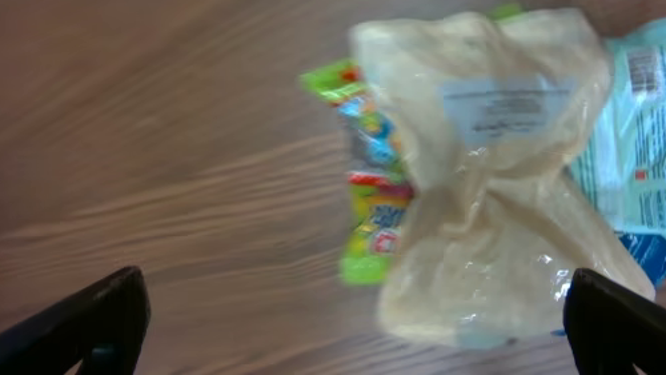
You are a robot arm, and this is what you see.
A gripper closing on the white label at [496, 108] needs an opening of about three centimetres.
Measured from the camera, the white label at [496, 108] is twenty-two centimetres away.
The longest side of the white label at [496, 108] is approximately six centimetres.
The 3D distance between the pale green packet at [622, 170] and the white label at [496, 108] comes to nine centimetres.
